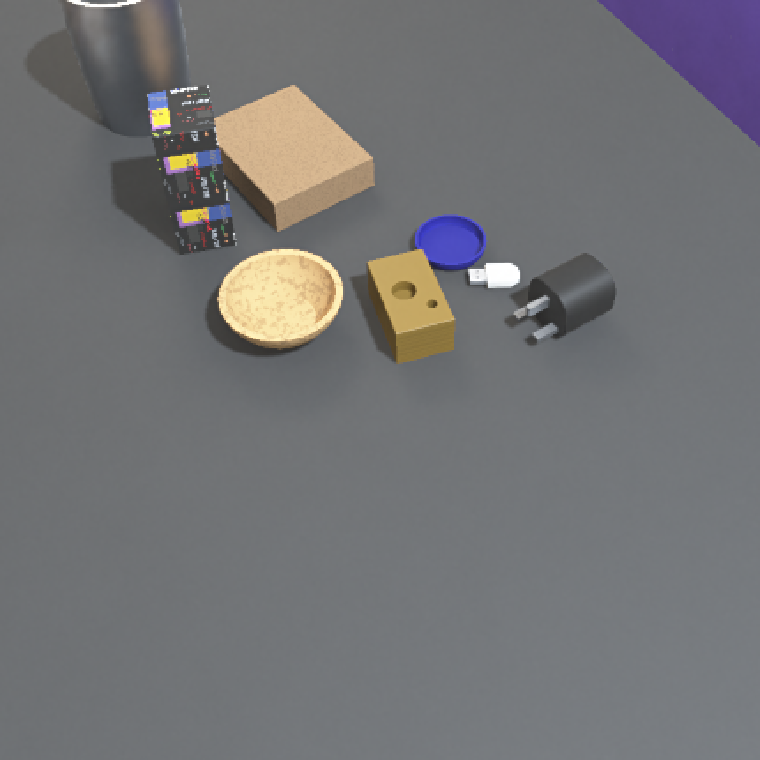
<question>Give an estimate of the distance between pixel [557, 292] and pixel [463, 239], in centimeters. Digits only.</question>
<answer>11.4</answer>
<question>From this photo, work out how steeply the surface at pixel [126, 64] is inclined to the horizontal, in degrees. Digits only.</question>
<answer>88</answer>
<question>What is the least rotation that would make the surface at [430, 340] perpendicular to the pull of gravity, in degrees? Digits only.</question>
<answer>90</answer>
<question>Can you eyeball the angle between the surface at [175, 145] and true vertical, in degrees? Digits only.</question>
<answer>0</answer>
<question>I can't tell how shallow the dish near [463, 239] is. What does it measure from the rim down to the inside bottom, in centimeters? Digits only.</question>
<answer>0.8</answer>
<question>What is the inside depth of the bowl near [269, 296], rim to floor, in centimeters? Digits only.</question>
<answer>2.6</answer>
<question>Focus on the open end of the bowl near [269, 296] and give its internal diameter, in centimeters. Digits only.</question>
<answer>7.5</answer>
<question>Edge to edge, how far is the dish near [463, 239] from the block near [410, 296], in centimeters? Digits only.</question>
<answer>1.1</answer>
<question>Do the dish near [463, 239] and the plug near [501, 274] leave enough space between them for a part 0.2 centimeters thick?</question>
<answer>yes</answer>
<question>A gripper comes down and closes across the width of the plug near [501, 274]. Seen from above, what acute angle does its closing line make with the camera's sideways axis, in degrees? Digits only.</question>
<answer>89</answer>
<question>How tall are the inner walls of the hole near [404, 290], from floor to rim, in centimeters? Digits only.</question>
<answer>0.9</answer>
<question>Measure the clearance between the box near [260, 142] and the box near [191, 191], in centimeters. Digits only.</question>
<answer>1.3</answer>
